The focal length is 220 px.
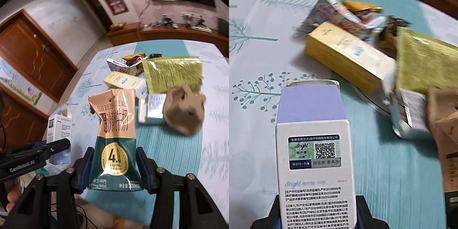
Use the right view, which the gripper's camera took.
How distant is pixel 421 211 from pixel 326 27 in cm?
26.5

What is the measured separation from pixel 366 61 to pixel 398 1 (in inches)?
12.09

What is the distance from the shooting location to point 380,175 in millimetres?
245

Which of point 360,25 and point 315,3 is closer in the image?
point 360,25

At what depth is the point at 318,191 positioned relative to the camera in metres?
0.092

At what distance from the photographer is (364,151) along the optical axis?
25.2 centimetres

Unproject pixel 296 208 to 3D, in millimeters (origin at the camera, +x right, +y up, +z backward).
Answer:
(-21, -42, -89)

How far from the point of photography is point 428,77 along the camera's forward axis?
0.989 ft

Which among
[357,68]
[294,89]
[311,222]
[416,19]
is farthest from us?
[416,19]

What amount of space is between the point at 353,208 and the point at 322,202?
14 millimetres

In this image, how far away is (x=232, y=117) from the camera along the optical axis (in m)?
0.222

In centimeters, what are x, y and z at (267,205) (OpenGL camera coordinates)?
(-7.4, -8.9, -19.1)

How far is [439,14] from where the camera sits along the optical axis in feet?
1.682

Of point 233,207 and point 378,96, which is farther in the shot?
point 378,96

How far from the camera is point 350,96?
0.284 meters

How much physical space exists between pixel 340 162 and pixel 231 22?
0.309 metres

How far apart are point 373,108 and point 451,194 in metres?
0.173

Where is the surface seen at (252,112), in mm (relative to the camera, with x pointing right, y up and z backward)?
(-102, 5, -233)

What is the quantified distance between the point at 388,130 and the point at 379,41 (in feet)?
0.537

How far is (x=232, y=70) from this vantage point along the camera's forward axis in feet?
0.823

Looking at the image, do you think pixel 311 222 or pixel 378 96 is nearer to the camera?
pixel 311 222

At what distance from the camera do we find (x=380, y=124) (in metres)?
0.278

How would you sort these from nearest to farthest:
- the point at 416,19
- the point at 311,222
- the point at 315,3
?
the point at 311,222, the point at 315,3, the point at 416,19
